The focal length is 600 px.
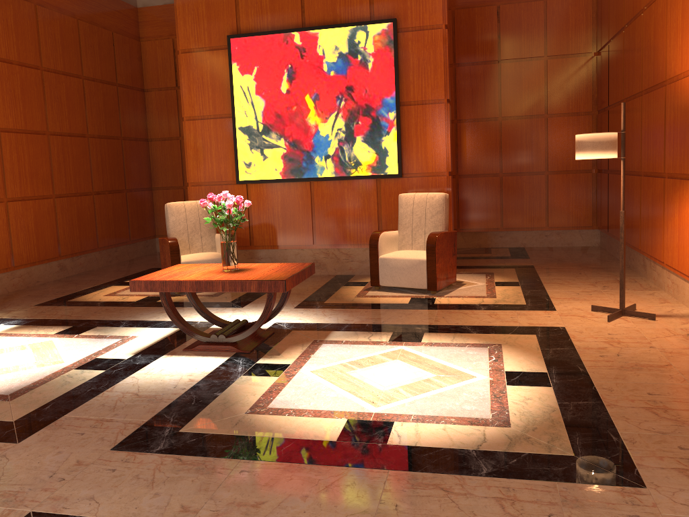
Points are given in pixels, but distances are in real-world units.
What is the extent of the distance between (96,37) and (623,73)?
7.02 m

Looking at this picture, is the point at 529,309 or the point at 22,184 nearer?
the point at 529,309

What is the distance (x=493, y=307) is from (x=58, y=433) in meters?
3.52

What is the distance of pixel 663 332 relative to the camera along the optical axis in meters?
4.23

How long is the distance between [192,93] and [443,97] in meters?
3.02

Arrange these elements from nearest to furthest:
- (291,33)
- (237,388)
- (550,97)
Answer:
(237,388)
(291,33)
(550,97)

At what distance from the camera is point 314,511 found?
220 centimetres

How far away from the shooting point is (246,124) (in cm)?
705

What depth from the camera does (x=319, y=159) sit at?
22.7ft

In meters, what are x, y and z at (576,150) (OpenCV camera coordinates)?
(1.80, -0.65, 4.62)

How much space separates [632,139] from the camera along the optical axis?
6370mm

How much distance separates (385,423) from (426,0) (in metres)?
5.04

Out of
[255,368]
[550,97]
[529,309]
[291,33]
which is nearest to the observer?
[255,368]

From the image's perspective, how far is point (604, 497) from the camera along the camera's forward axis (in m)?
2.21

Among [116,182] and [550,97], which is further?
[116,182]

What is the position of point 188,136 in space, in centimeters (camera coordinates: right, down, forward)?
(-192, -120, 731)

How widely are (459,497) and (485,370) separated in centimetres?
144

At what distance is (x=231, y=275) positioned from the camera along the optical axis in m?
4.23

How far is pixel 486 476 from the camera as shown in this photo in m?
2.39

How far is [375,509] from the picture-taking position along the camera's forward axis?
7.20ft

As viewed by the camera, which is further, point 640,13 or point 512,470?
point 640,13

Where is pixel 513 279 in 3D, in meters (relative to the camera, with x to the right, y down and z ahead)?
(1.80, 0.48, 6.36)

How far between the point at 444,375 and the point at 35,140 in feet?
20.1
